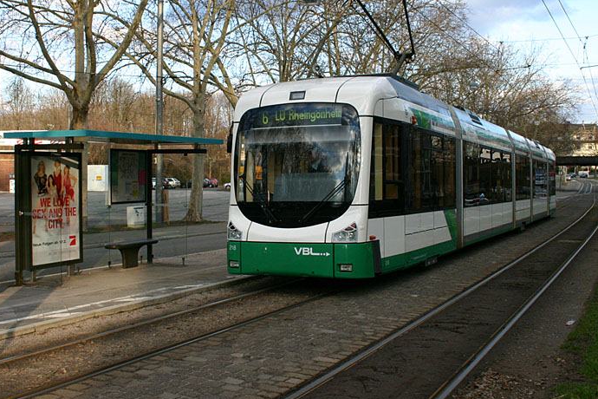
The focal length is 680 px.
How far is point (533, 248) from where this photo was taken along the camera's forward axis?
18.5 metres

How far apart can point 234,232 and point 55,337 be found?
11.9 ft

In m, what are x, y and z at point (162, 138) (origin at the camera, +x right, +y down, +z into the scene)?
(-2.50, -1.12, 12.35)

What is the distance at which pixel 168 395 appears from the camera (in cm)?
570

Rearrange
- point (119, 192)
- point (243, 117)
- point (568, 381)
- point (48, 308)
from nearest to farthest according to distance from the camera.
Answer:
point (568, 381)
point (48, 308)
point (243, 117)
point (119, 192)

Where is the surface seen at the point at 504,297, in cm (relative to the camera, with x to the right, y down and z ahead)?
(318, 152, 1071)

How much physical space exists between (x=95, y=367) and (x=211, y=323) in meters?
2.30

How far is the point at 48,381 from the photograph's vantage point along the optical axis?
6.07 meters

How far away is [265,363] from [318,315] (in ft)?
8.24

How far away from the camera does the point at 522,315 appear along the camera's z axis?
9.30m

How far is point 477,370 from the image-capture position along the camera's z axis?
6592 mm

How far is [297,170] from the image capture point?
10.4 m

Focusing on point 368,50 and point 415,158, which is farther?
point 368,50

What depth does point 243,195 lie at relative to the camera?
35.2ft

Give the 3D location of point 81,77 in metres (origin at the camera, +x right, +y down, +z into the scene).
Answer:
(-6.64, -3.72, 20.48)

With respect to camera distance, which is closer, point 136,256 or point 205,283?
point 205,283

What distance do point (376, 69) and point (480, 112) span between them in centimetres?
790

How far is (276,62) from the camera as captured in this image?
31530 mm

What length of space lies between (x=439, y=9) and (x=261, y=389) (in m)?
27.6

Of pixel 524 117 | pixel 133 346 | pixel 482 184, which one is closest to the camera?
pixel 133 346

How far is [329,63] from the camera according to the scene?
35.5 m

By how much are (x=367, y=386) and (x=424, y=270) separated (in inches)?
316
